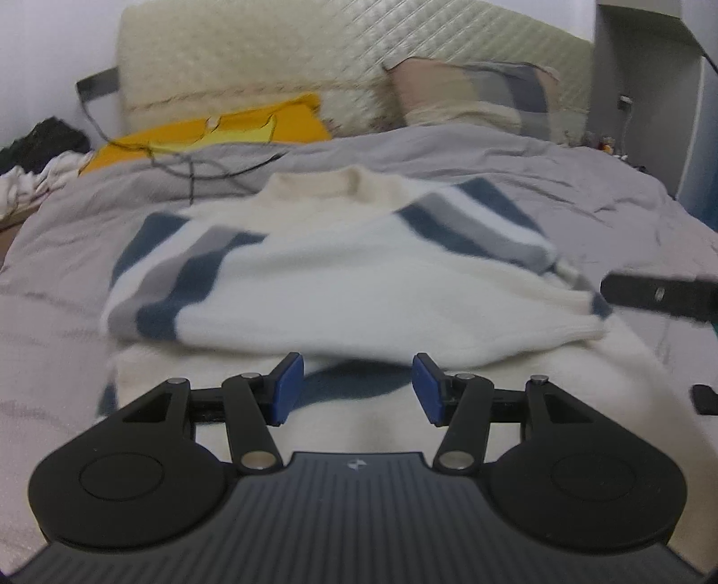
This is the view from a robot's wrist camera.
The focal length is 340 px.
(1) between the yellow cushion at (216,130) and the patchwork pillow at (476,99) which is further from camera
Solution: The patchwork pillow.
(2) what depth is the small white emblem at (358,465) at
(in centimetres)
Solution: 5.8 centimetres.
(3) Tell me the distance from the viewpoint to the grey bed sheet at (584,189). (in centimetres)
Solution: 61.4 centimetres.
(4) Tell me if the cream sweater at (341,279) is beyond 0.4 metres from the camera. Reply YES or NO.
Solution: NO.
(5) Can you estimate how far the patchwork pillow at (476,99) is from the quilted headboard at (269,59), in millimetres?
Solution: 602 millimetres.
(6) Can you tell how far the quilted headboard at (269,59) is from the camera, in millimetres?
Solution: 769 millimetres.
